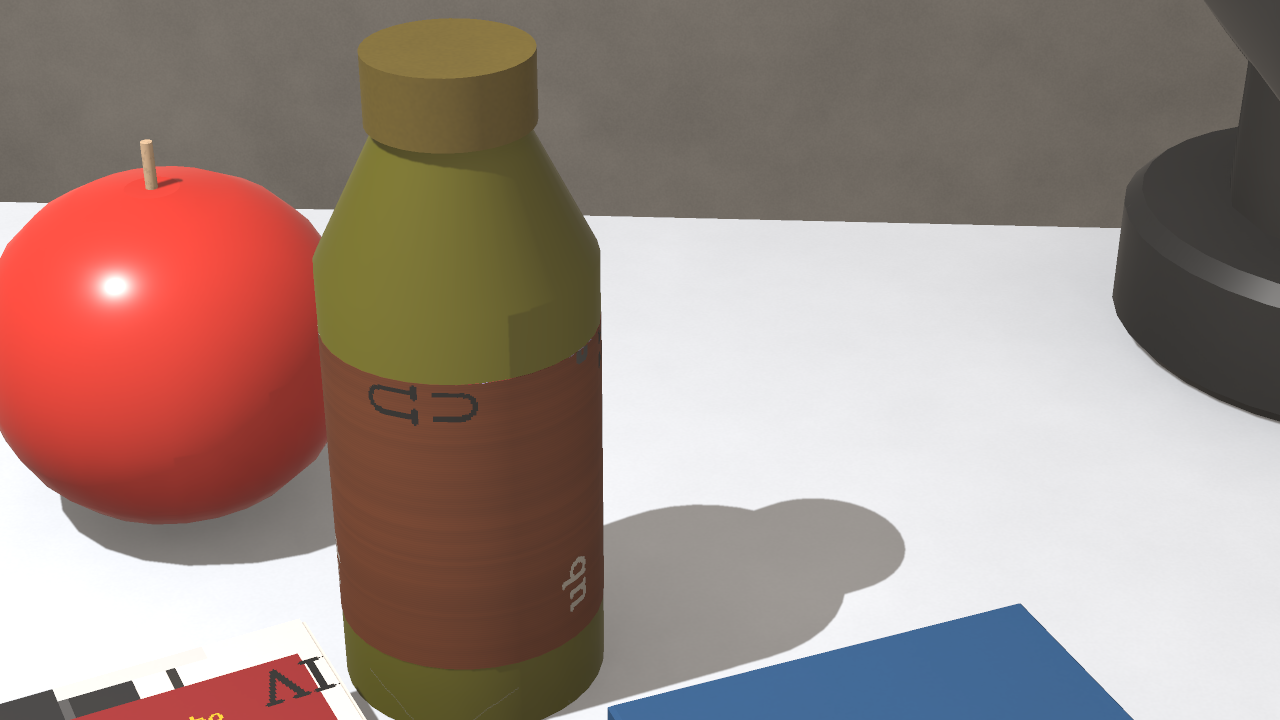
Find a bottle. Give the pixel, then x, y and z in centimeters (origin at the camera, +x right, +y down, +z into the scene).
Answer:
[462,388], at (-3.0, 0.5, 33.6)

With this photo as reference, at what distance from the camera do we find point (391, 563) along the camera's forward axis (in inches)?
14.03

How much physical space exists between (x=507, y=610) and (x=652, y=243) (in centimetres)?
21.7

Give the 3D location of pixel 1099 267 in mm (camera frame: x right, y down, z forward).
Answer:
(127, -25, 547)

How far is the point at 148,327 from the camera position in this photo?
1.279ft

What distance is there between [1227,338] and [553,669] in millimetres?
194

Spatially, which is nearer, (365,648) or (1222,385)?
(365,648)

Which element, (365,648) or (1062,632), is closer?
(365,648)

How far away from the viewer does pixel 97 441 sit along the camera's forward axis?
0.395 m

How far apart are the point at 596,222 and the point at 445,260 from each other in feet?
0.806

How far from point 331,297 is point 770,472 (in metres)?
0.145

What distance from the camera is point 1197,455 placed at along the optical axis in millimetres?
459

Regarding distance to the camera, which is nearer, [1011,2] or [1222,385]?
[1222,385]

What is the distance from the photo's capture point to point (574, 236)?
34.3cm

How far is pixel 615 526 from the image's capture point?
43.3 cm

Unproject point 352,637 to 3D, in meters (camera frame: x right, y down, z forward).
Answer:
(-0.054, 0.053, 0.376)

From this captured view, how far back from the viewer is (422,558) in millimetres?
353

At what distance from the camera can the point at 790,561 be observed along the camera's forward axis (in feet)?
1.382
